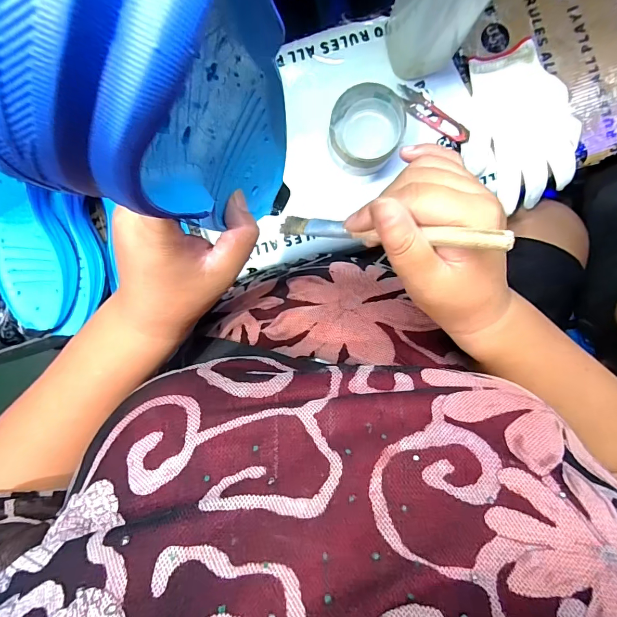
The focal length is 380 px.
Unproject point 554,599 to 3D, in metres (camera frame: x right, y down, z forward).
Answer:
(0.095, 0.112, 0.145)

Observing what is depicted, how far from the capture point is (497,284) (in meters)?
0.23

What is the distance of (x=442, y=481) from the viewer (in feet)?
0.57

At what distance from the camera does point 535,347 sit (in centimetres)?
25.5

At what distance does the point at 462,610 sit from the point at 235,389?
134 mm

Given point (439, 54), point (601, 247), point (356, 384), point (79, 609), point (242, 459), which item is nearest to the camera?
point (79, 609)

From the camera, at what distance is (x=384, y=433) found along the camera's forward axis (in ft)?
0.60

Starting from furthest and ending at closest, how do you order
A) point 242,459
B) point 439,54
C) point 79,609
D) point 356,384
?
point 439,54
point 356,384
point 242,459
point 79,609

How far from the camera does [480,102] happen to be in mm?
448

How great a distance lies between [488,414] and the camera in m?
0.20

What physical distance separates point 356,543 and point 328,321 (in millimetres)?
159

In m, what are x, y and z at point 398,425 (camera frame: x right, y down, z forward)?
(0.046, 0.059, 0.190)

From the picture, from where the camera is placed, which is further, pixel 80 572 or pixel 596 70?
pixel 596 70

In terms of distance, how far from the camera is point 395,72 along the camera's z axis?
17.66 inches

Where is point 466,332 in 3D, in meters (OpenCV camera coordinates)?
(0.104, 0.016, 0.246)

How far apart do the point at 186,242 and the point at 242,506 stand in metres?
0.14

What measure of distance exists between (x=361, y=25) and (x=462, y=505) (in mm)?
510

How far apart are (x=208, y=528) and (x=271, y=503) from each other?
0.086ft

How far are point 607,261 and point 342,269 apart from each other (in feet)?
1.68

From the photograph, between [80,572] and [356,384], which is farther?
[356,384]

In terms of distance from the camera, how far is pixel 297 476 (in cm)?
16.5

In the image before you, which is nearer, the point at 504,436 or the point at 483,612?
the point at 483,612

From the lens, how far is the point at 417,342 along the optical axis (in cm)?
28.6
